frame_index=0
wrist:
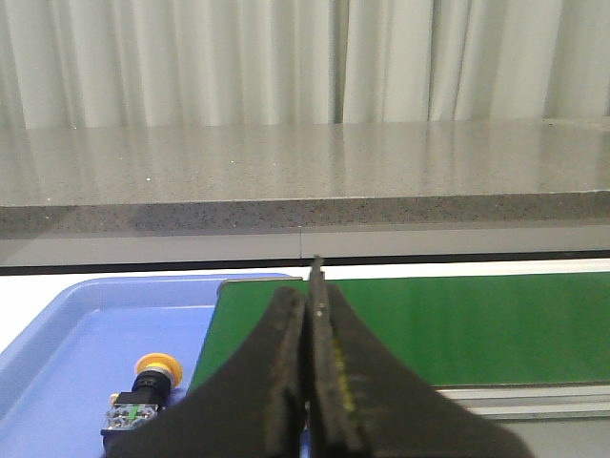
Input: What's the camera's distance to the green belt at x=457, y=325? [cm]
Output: 37.1 centimetres
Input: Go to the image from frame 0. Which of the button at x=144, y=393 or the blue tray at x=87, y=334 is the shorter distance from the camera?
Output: The button
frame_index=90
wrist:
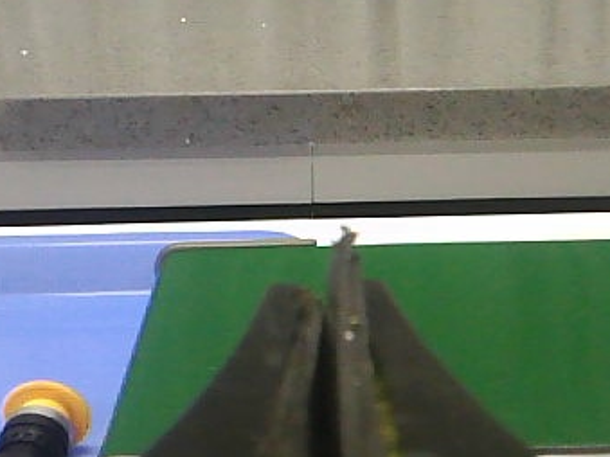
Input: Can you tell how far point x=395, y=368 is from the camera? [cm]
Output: 8.8 centimetres
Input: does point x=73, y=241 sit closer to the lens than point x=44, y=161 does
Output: Yep
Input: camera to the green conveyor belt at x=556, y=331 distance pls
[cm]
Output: 37.8 centimetres
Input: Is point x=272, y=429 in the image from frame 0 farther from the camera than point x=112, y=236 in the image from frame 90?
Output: Nope
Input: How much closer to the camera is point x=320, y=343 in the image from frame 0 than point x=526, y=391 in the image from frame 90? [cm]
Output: 26.1 centimetres
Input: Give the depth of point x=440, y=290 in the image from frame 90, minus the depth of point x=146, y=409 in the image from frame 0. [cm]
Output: 7.1 centimetres
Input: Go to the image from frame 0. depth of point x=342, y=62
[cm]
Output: 114.4 centimetres
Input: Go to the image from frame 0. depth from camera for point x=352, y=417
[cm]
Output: 6.2 centimetres
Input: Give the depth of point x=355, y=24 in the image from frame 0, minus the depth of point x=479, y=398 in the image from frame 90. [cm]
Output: 76.9 centimetres
